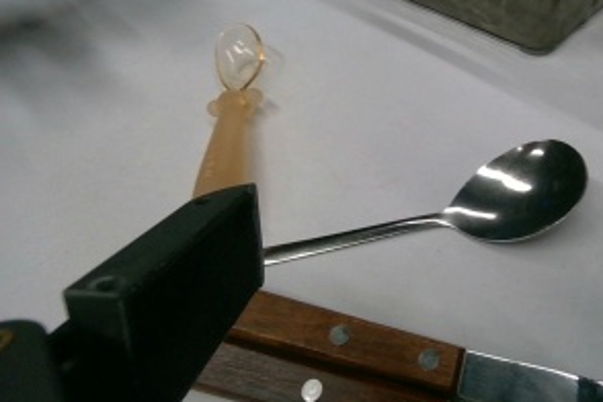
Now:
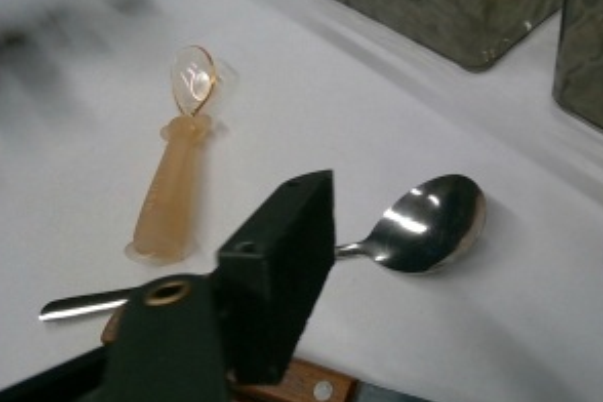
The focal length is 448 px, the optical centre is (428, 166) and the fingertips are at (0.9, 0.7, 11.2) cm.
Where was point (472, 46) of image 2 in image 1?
[536, 27]
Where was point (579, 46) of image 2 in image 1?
out of view
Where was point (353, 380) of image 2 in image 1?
[460, 349]
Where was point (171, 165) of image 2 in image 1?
[224, 137]
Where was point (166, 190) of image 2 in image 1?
[222, 160]
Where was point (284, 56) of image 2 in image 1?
[331, 40]
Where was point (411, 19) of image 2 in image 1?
[469, 3]
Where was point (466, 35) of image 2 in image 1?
[530, 17]
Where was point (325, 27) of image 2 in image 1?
[371, 15]
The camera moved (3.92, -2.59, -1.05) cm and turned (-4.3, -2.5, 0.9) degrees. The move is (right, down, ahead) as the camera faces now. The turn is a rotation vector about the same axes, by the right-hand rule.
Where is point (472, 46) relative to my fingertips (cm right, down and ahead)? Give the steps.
Match in image 1: (536, 27)
Lens distortion: small
Corrected for the turn = (536, 27) rotated by (4.3, 2.5, -0.9) degrees = (558, -15)
Parallax in x = 558 - 472 = 86 px
Pixels from centre = 558 - 428 = 130 px
Depth = (focal length × move right - pixels from centre × move ahead) / parallax = (448 × 3.92 - 130 × (-1.05)) / 86 = (1756.16 - (-136.5)) / 86 = 1892.66 / 86 = 22.0 cm
Right of the camera = (x - centre x) × depth / focal length = (472 - 428) × 22.0 / 448 = 2.2 cm
Down from the camera = (y - centre y) × depth / focal length = (46 - 166) × 22.0 / 448 = -5.9 cm
Offset = (right, down, depth) - fingertips = (2.2, -5.9, 22.0) - (0.9, 0.7, 11.2) = (1.3, -6.6, 10.8) cm
Between the fingers? no
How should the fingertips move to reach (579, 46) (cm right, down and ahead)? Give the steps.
Match in image 1: out of view, so can't triangulate
Depth ≈ 17.1 cm
Right of the camera = (x - centre x) × depth / focal length = (579 - 428) × 17.1 / 448 = 5.8 cm
Down from the camera = (y - centre y) × depth / focal length = (46 - 166) × 17.1 / 448 = -4.6 cm
Offset = (right, down, depth) - fingertips = (5.8, -4.6, 17.1) - (0.9, 0.7, 11.2) = (4.9, -5.3, 5.9) cm
Between the fingers? no
